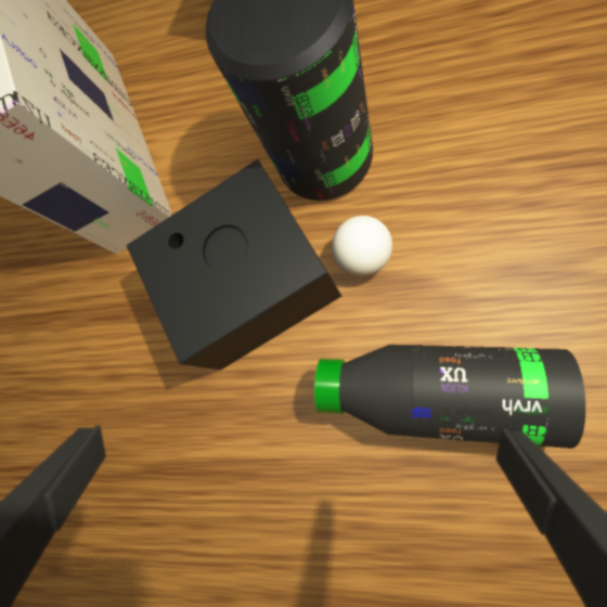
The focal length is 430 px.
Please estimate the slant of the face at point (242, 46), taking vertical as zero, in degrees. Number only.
90
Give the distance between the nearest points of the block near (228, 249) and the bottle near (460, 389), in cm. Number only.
3.1
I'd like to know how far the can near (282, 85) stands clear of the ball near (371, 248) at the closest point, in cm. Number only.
2.5
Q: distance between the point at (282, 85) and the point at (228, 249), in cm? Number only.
9.3
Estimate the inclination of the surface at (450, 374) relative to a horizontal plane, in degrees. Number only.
19
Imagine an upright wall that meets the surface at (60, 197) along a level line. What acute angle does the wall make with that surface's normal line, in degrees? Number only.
90
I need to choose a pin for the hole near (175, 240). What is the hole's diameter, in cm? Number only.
1.0
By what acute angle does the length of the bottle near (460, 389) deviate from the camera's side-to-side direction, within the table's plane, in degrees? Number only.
3
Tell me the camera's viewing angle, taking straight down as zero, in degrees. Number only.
18
